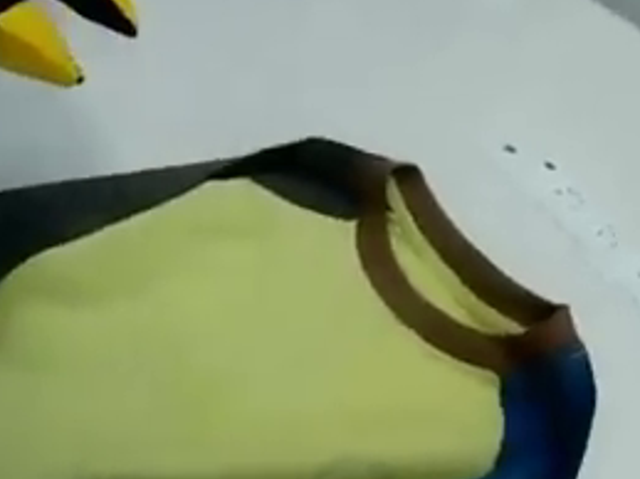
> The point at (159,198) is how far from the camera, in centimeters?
Around 26.2 cm.
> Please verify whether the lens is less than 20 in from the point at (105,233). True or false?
True.
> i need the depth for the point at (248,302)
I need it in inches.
Around 9.7 in.
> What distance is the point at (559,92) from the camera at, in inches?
Around 18.6 in.
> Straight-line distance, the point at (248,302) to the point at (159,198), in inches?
Around 2.9 in.
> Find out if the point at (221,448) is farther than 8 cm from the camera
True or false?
True.
